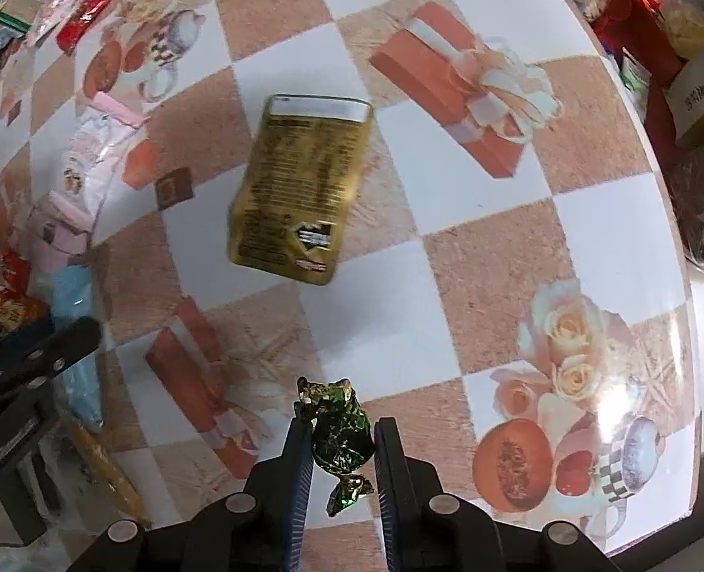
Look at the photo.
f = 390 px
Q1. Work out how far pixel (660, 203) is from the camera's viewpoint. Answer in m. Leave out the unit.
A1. 0.149

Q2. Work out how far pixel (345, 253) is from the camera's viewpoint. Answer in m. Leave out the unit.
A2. 0.184

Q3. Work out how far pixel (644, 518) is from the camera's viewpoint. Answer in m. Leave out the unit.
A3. 0.147

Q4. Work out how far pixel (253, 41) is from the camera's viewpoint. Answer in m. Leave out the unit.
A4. 0.193

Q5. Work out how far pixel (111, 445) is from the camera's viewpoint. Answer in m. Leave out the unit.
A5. 0.215

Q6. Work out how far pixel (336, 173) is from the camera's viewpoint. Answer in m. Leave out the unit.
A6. 0.183

